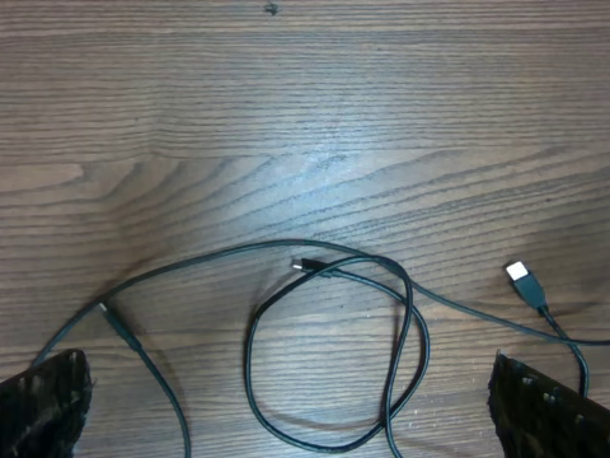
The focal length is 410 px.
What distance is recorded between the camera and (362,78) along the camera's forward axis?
12.28 inches

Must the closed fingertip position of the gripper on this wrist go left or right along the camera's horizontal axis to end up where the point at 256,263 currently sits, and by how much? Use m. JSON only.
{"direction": "left", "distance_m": 0.033}

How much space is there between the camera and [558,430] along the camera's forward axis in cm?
7.4

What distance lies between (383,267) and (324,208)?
0.212 feet

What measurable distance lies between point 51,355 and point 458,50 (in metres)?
0.38

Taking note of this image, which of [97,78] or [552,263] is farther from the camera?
[552,263]

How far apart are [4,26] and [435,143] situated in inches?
12.44

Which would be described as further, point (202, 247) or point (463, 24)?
point (463, 24)

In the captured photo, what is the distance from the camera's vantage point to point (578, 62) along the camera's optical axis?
1.114ft

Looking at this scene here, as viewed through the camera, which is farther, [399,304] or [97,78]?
[399,304]

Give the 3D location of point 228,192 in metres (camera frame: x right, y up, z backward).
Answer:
(-0.056, 0.026, -0.299)

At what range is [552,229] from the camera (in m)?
0.34

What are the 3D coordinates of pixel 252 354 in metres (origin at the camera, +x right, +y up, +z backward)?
(-0.039, -0.093, -0.306)

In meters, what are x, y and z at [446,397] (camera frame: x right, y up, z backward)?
(0.113, -0.135, -0.331)

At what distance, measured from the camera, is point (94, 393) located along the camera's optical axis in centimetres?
28.9

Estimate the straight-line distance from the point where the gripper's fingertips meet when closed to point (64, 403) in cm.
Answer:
4.8

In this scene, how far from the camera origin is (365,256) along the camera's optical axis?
0.32m

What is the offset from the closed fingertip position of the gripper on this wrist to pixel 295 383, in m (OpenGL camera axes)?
(-0.005, -0.083, -0.216)

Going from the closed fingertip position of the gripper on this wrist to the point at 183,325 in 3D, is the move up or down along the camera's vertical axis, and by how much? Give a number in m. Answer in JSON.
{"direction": "down", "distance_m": 0.036}

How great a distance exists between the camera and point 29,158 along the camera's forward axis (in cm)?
27.7

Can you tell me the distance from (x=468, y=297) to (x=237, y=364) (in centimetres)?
18.8

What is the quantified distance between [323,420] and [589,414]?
27.5cm

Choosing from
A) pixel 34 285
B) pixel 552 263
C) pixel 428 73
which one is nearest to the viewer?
pixel 34 285

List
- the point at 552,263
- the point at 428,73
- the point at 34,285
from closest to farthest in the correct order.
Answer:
the point at 34,285 < the point at 428,73 < the point at 552,263

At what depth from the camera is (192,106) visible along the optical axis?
0.29 m

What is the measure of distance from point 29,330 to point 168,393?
0.346 ft

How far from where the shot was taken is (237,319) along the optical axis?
303 mm
